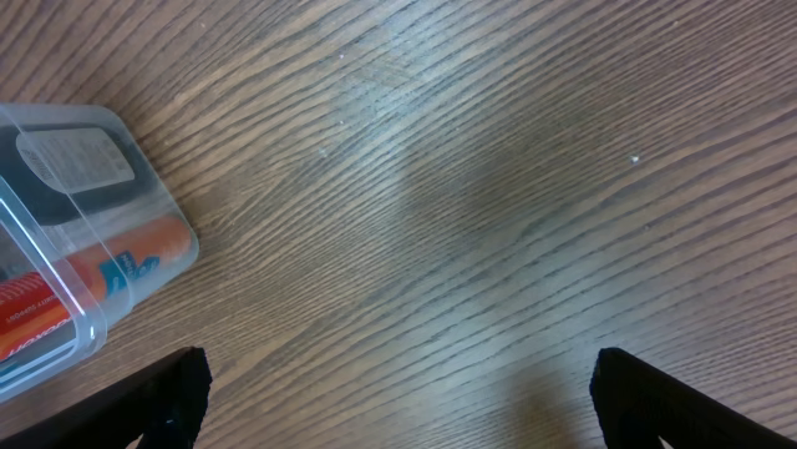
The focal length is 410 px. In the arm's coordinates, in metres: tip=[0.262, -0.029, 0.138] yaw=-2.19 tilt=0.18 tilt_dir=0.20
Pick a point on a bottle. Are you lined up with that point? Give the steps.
Bottle: at (65, 161)
Spot straight below the gripper: (429, 205)
Error right in the picture ≈ -0.178 m
Error up in the picture ≈ 0.031 m
Picture right, in the arm's axes = (cos(yaw), sin(yaw)) = (cos(-2.19), sin(-2.19)) = (-0.580, -0.814)
Picture up, in the arm's axes = (-sin(yaw), cos(yaw)) = (0.814, -0.580)
Move = error right × picture right + error up × picture up = -0.178 × (-0.580, -0.814) + 0.031 × (0.814, -0.580) = (0.128, 0.127) m
Goal = tip + move = (0.262, -0.029) + (0.128, 0.127) = (0.390, 0.098) m
Distance to move = √(0.128² + 0.127²) = 0.180 m
Lined up (within 0.02 m)? 0.180 ≥ 0.02, so no
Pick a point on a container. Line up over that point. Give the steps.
Container: at (97, 238)
Spot straight below the gripper: (429, 205)
Error right in the picture ≈ -0.155 m
Error up in the picture ≈ -0.003 m
Picture right, in the arm's axes = (cos(yaw), sin(yaw)) = (cos(-2.19), sin(-2.19)) = (-0.580, -0.814)
Picture up, in the arm's axes = (-sin(yaw), cos(yaw)) = (0.814, -0.580)
Move = error right × picture right + error up × picture up = -0.155 × (-0.580, -0.814) + (-0.003) × (0.814, -0.580) = (0.087, 0.128) m
Goal = tip + move = (0.262, -0.029) + (0.087, 0.128) = (0.349, 0.099) m
Distance to move = √(0.087² + 0.128²) = 0.155 m
Already lined up (within 0.02 m)? 0.155 ≥ 0.02, so no
